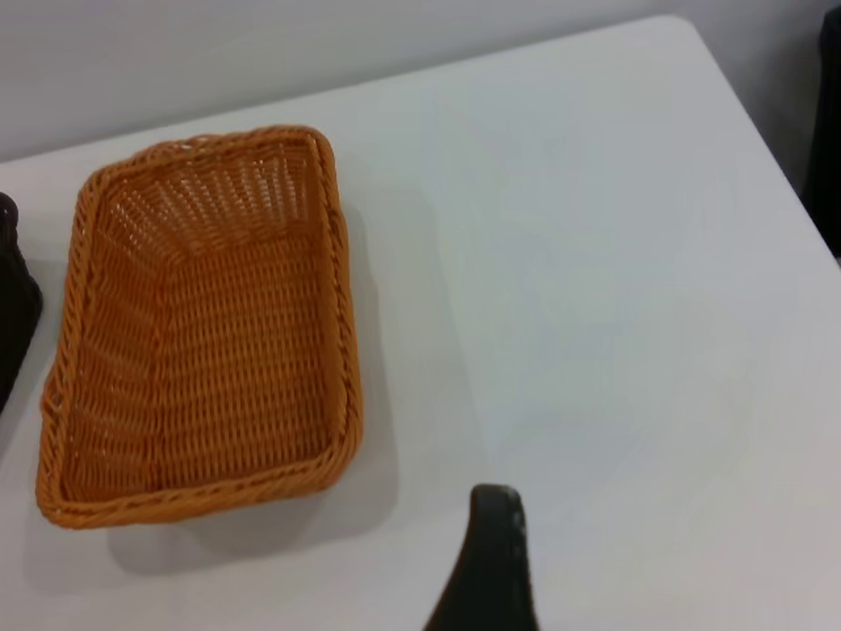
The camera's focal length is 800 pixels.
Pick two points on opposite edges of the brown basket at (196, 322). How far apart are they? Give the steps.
Actual size ≈ 19.6 cm
Edges: (59, 339), (352, 313)
Size in pixels = √((352 − 59)² + (339 − 313)²) = 294 px
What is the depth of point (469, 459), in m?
0.52
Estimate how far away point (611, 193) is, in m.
0.62
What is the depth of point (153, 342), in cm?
60.6
